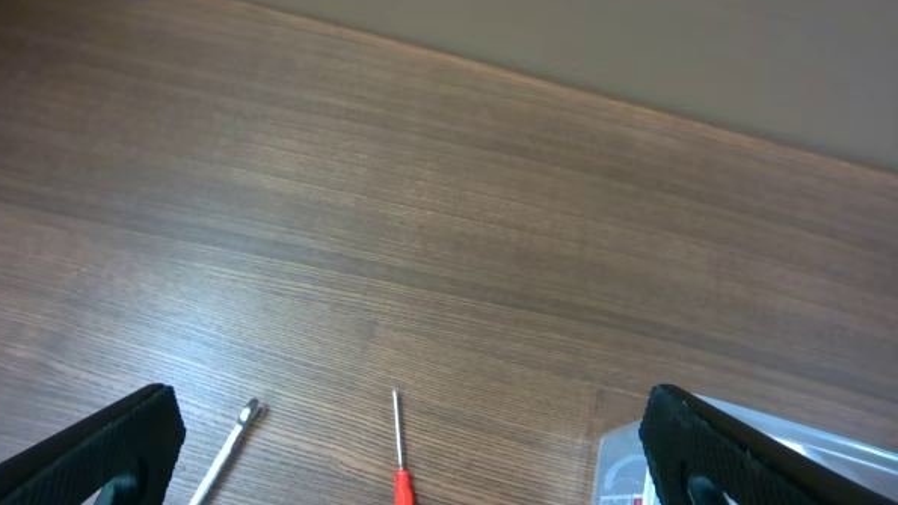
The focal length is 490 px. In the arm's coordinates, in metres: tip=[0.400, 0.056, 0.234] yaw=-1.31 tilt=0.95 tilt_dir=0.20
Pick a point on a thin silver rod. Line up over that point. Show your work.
Thin silver rod: at (400, 445)
Spot straight below the gripper: (384, 467)
Gap right in the image ≈ 0.010 m
Gap up in the image ≈ 0.014 m
Image right, in the arm's axes = (cos(yaw), sin(yaw)) = (cos(-1.31), sin(-1.31)) = (0.258, -0.966)
Image up, in the arm's axes = (-sin(yaw), cos(yaw)) = (0.966, 0.258)
Move = gap right * image right + gap up * image up = 0.010 * (0.258, -0.966) + 0.014 * (0.966, 0.258) = (0.016, -0.006) m
New position = tip + move = (0.400, 0.056) + (0.016, -0.006) = (0.416, 0.050) m
Distance to move = sqrt(0.016^2 + (-0.006)^2) = 0.017 m
Already lined up (within 0.02 m)? 0.017 < 0.02, so yes
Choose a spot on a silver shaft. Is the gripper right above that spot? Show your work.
Silver shaft: at (252, 409)
Spot straight below the gripper: (384, 467)
Gap right in the image ≈ -0.087 m
Gap up in the image ≈ 0.034 m
Image right, in the arm's axes = (cos(yaw), sin(yaw)) = (cos(-1.31), sin(-1.31)) = (0.258, -0.966)
Image up, in the arm's axes = (-sin(yaw), cos(yaw)) = (0.966, 0.258)
Move = gap right * image right + gap up * image up = -0.087 * (0.258, -0.966) + 0.034 * (0.966, 0.258) = (0.010, 0.093) m
New position = tip + move = (0.400, 0.056) + (0.010, 0.093) = (0.410, 0.149) m
Distance to move = sqrt(0.010^2 + 0.093^2) = 0.094 m
Lined up (within 0.02 m)? 0.094 >= 0.02, so no
